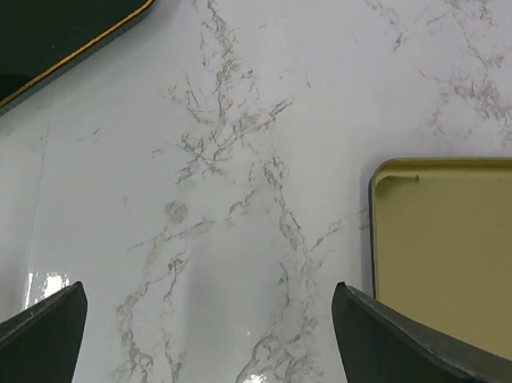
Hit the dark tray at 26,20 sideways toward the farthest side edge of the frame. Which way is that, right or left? right
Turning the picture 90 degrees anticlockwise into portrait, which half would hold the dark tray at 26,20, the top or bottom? bottom
